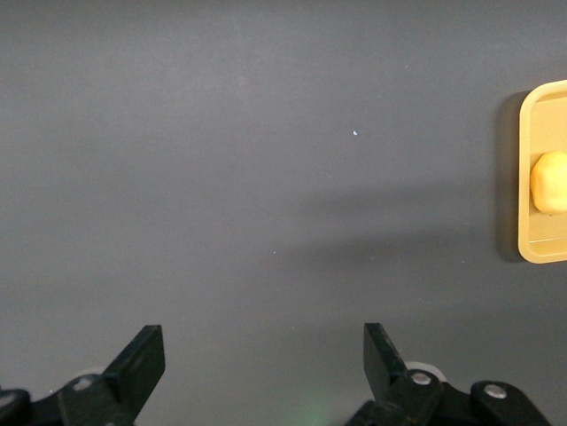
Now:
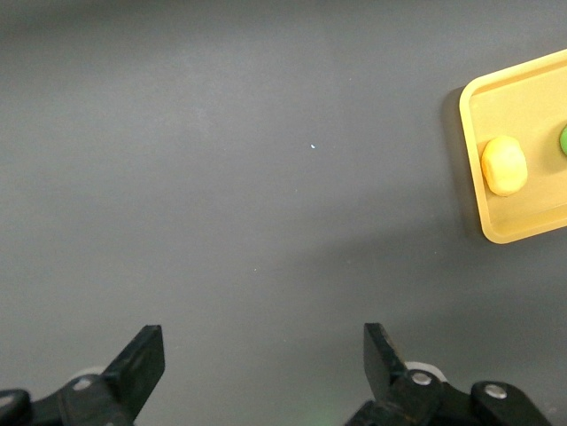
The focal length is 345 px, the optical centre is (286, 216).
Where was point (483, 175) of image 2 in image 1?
[530, 188]
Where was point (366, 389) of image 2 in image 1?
[365, 387]
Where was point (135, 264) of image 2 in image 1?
[153, 229]
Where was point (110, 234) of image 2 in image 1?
[131, 195]
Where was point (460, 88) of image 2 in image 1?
[524, 92]
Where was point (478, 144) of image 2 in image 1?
[532, 155]
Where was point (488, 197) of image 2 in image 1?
[531, 213]
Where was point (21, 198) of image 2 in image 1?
[45, 144]
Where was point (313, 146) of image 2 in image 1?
[355, 133]
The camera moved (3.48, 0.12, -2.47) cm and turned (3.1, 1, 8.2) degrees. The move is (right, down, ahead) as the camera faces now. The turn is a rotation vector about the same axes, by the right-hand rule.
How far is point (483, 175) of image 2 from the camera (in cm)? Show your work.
Same point in image 1: (530, 188)
Lens distortion: small
With the camera's turn undone = (530, 188) rotated by (-3.1, -1, -8.2) degrees = (515, 173)
Shift in x = 515 - 483 = 32 px
Pixels from centre = 515 - 286 = 229 px
Depth = (focal length · move right - pixels from centre · move ahead) / shift = (345 · 3.48 - 229 · (-2.47)) / 32 = (1200.6 - (-565.63)) / 32 = 1766.23 / 32 = 55.2 cm
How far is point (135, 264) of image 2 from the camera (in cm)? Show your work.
Same point in image 1: (153, 229)
Lens distortion: small
With the camera's turn undone = (153, 229) rotated by (-3.1, -1, -8.2) degrees = (150, 267)
Shift in x = 150 - 135 = 15 px
Pixels from centre = 150 - 286 = -136 px
Depth = (focal length · move right - pixels from centre · move ahead) / shift = (345 · 3.48 - (-136) · (-2.47)) / 15 = (1200.6 - 335.92) / 15 = 864.68 / 15 = 57.6 cm
